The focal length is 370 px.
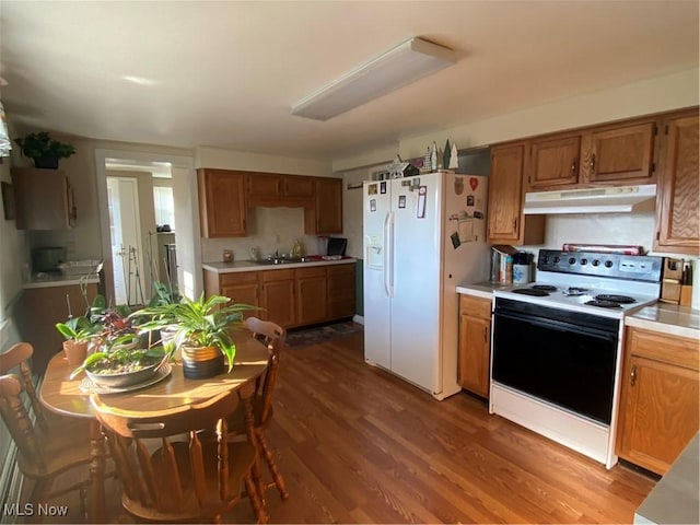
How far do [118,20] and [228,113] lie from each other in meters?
1.31

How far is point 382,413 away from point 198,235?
300 centimetres

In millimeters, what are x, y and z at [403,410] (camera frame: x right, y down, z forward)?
(396, 1107, 2748)

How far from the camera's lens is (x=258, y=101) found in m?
2.50

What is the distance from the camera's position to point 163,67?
1935mm

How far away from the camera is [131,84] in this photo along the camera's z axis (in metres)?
2.18

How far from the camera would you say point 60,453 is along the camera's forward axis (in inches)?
62.9

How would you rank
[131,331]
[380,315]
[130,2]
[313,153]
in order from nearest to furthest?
[130,2] < [131,331] < [380,315] < [313,153]

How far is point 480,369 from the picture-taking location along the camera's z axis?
2.80 m

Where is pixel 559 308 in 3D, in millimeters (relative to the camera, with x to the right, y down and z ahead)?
(1294, 287, 2273)

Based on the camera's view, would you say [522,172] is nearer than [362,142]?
Yes

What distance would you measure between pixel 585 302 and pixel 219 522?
2255mm

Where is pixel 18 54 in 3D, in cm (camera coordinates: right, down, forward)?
(-159, -100, 177)

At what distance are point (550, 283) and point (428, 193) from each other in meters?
1.21

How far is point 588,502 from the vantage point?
1851 millimetres

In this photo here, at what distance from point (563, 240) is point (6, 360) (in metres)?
3.44

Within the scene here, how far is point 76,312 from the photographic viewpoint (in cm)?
303

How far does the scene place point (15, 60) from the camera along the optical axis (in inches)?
72.4

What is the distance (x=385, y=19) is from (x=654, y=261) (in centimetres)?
221

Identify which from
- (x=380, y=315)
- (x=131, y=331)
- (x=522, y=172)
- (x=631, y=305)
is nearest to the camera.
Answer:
(x=131, y=331)

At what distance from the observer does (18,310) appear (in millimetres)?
2715

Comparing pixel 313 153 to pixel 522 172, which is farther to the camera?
pixel 313 153

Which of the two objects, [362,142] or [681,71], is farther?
[362,142]
